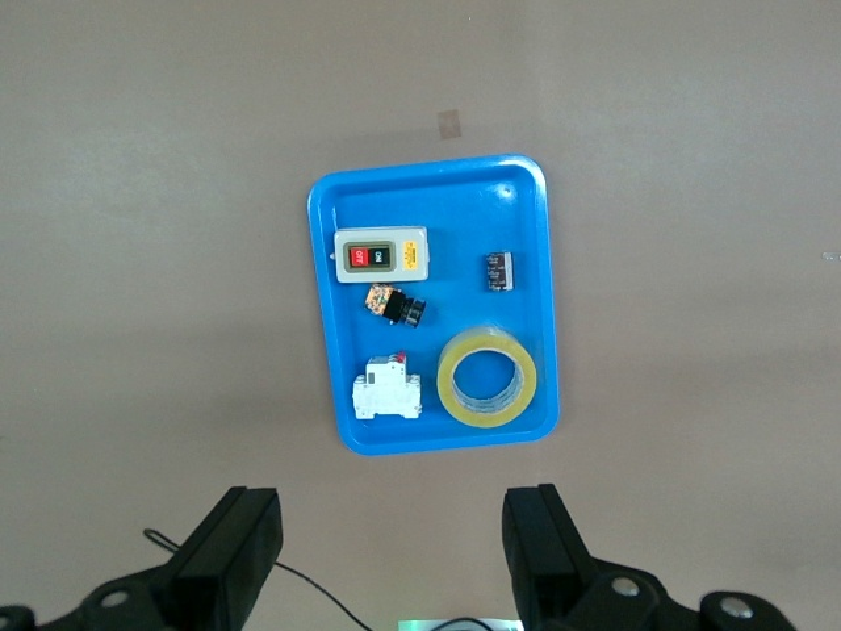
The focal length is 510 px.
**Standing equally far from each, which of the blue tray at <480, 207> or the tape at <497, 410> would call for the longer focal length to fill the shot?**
the tape

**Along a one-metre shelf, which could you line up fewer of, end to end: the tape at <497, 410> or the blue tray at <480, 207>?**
the blue tray

